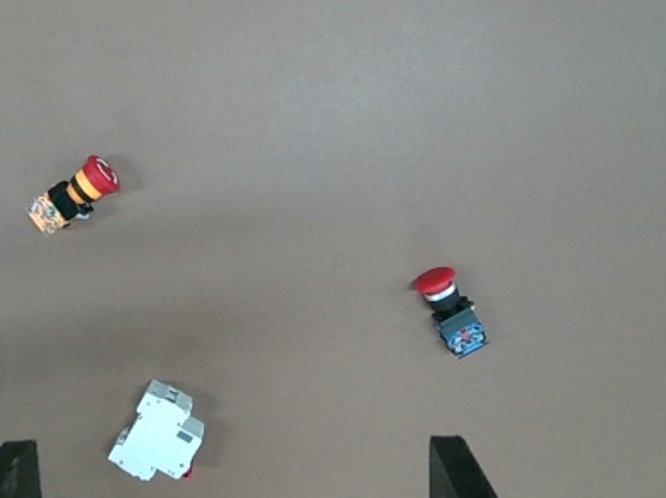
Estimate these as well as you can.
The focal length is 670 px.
Estimate the camera's range to the red-and-blue button at (452, 308). Report lengths in centimeters. 61.5 cm
Between the surface at (629, 437) and the red-capped orange button at (76, 192), what's closest to the camera? the red-capped orange button at (76, 192)
Check: the white blocky breaker at (156, 432) nearer than 34 cm to camera? True or false? false
